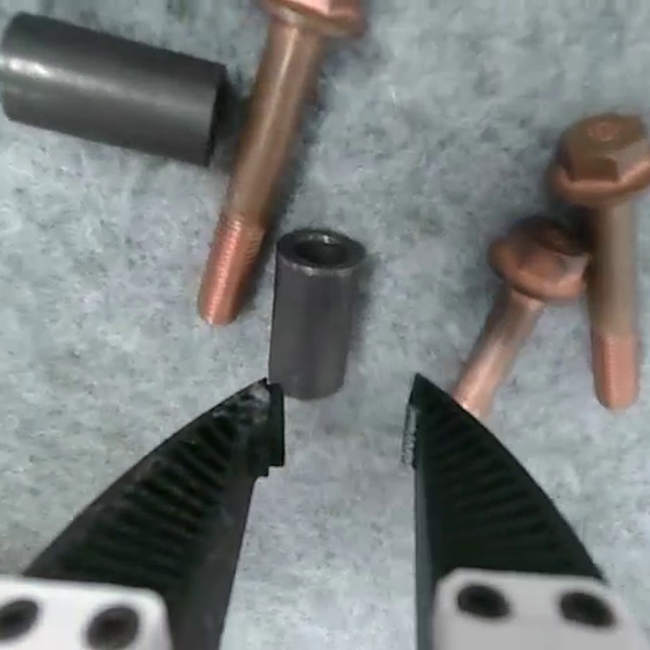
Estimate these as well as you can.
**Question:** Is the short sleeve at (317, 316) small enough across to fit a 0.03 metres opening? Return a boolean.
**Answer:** true

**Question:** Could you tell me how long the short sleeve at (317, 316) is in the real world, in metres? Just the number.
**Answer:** 0.040

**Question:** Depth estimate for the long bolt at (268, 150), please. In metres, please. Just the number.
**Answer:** 0.110

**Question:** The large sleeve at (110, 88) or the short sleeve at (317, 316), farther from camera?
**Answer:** short sleeve

